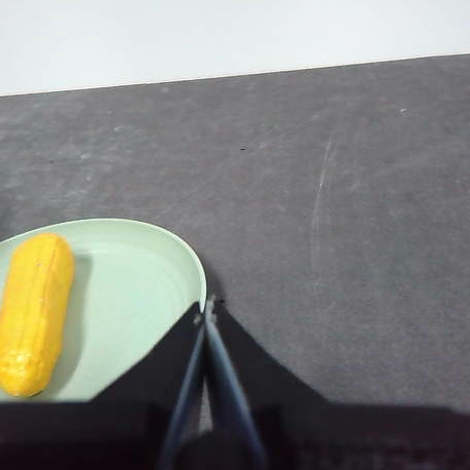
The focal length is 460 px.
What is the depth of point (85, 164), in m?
0.53
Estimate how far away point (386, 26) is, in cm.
68.7
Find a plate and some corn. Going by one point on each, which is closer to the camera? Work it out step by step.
Plate: pixel (140, 276), depth ≈ 33.7 cm
Corn: pixel (28, 340), depth ≈ 25.5 cm
Comparison: 25.5 < 33.7
Closer to the camera: corn
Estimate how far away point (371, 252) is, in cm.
33.7
